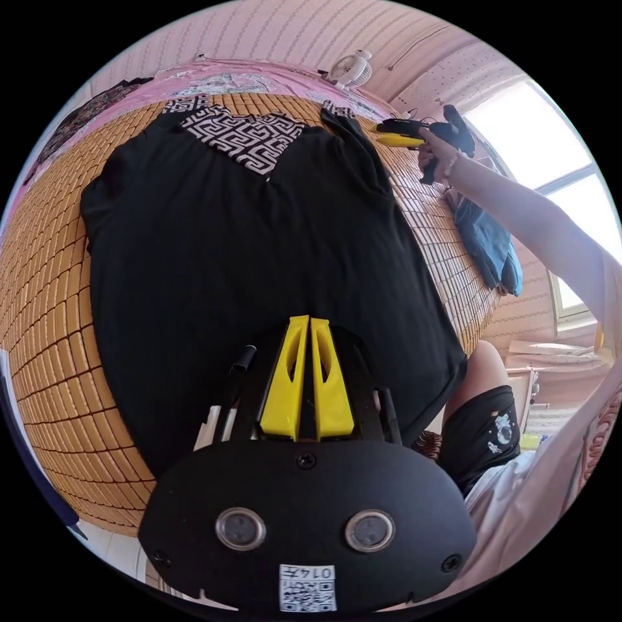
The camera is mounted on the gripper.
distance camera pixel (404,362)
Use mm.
221
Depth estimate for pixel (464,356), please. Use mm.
276
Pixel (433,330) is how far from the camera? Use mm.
262
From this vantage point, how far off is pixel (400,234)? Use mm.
273
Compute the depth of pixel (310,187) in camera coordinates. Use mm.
215
